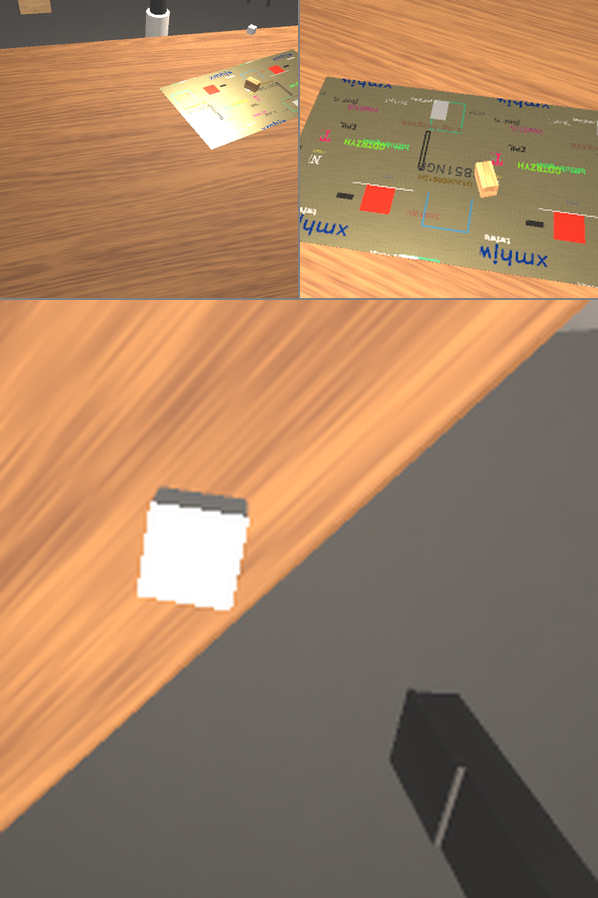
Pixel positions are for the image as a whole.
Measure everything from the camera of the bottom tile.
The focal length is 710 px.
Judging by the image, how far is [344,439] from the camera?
202mm

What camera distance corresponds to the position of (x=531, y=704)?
128.2cm

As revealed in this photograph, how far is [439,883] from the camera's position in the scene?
138.4 cm

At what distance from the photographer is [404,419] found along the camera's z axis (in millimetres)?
202

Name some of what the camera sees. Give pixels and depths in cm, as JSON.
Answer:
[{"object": "cube", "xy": [193, 548], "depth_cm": 18.2}]

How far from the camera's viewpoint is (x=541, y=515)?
118.5 cm

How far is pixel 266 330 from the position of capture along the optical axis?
0.19 metres
